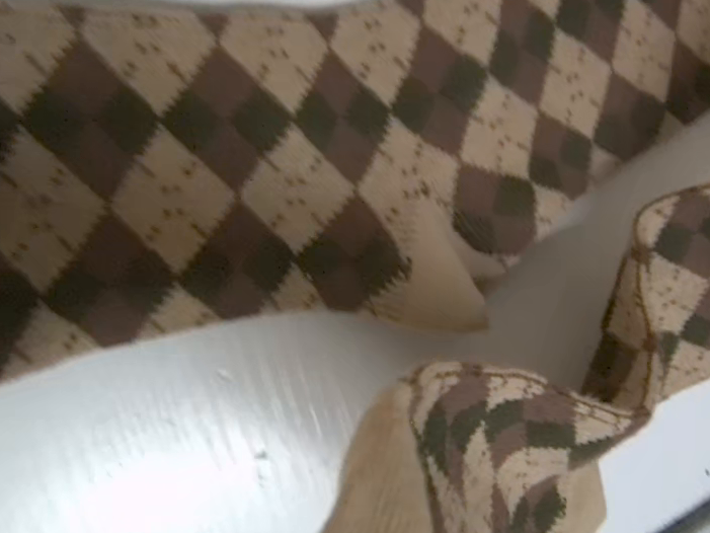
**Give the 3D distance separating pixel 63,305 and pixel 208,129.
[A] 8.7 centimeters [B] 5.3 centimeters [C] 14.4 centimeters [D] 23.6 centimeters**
B

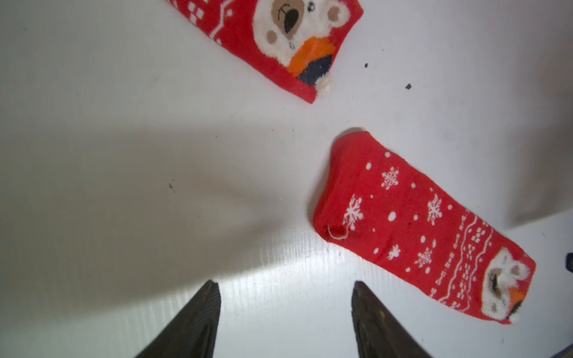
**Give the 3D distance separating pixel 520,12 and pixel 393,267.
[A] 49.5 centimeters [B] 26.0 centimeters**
B

